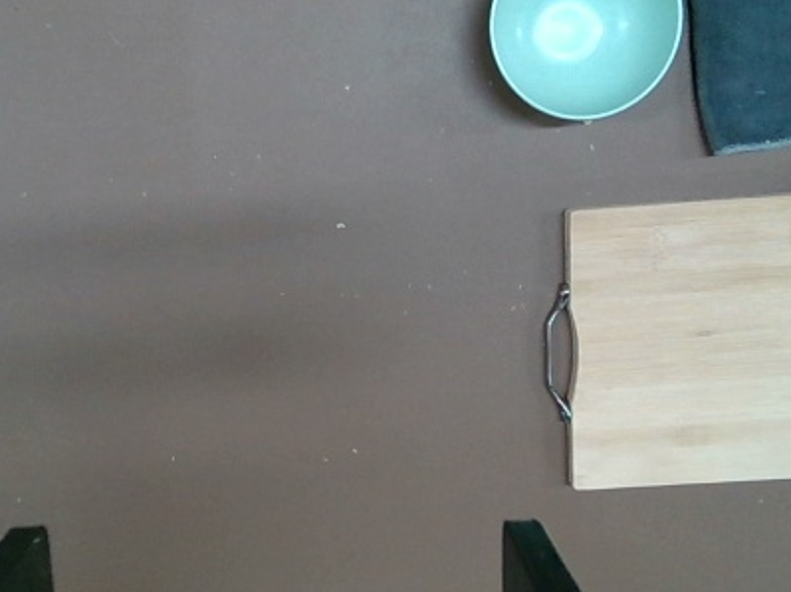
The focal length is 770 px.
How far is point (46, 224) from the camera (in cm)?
62.5
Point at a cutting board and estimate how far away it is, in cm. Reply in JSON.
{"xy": [724, 351], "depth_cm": 61.3}
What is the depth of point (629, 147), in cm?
59.7
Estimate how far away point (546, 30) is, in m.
0.57
